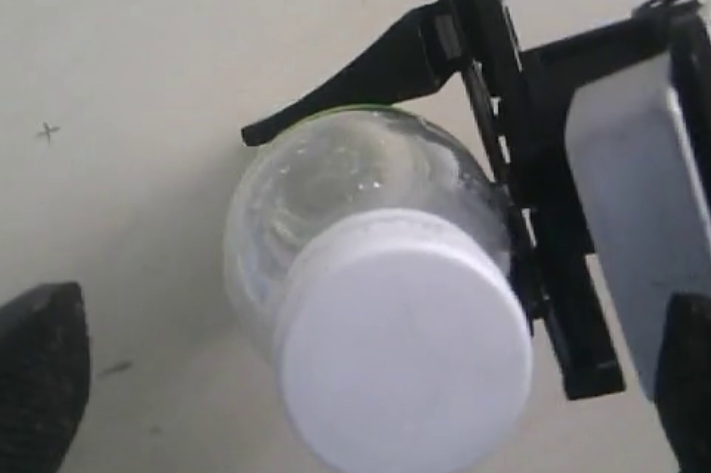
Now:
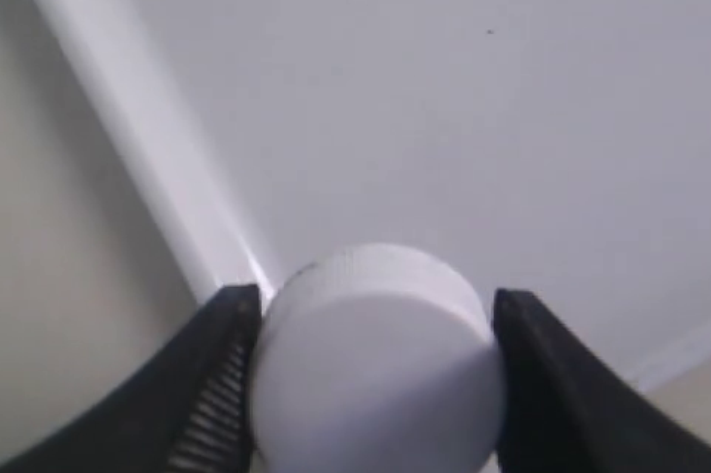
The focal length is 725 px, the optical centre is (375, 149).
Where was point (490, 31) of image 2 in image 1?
out of view
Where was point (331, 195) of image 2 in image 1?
out of view
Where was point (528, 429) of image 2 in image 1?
on the gripper
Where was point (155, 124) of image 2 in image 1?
out of view
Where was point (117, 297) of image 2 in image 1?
out of view
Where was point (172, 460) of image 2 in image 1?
on the gripper
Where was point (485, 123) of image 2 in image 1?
out of view
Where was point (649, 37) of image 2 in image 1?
out of view
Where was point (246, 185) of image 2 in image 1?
out of view
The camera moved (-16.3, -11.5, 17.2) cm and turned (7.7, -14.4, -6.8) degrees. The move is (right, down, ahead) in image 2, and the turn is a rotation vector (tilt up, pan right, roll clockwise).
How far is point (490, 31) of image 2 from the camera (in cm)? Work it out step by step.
In image 1: out of view, so can't triangulate
Depth by eye: about 19.0 cm
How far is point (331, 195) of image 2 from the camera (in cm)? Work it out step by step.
In image 1: out of view, so can't triangulate
Depth by eye: about 18.7 cm
